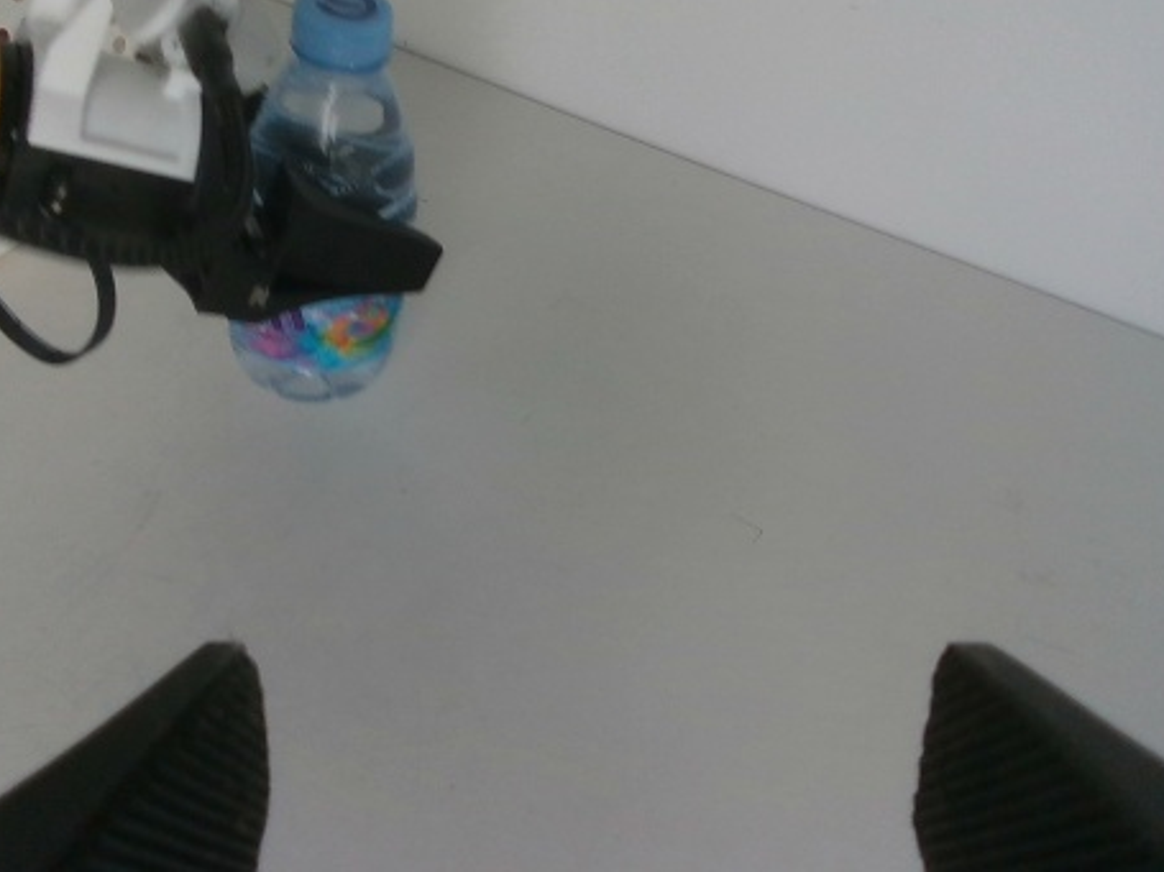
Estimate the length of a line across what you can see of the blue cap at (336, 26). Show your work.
Real size ≈ 3.0 cm
Endpoints: (292, 26), (390, 26)
Size in the image = 390 - 292 = 98 px
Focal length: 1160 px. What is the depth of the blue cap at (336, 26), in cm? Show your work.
Depth = focal length · real size / size in the image = 1160 · 3.0 / 98 = 35.5 cm
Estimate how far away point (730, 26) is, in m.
0.57
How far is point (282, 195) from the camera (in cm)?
36.5
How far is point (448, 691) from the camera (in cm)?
42.4
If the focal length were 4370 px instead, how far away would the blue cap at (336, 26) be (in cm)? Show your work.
Depth = focal length · real size / size in the image = 4370 · 3.0 / 98 = 133.8 cm
